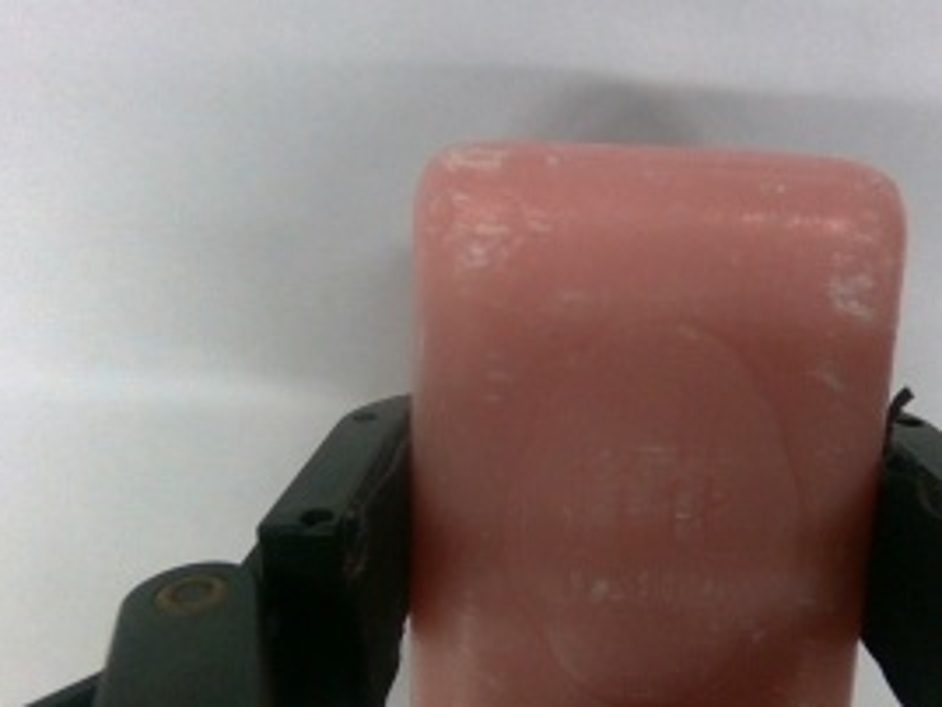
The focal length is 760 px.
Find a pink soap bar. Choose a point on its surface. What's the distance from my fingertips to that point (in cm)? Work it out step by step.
Where the fingertips would meet: at (608, 463), depth ~ 11.2 cm
Pink soap bar: at (660, 285), depth ~ 6.7 cm
Forward = object depth - fingertip depth = 6.7 - 11.2 = -4.5 cm
Right of the fingertips ~ 0.1 cm
Down from the fingertips ~ -1.8 cm
Total distance = sqrt(forward**2 + right**2 + down**2) = sqrt((-4.5)**2 + 0.1**2 + (-1.8)**2) = 4.8 cm
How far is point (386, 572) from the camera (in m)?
0.076
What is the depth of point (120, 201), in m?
0.114
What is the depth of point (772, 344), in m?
0.069
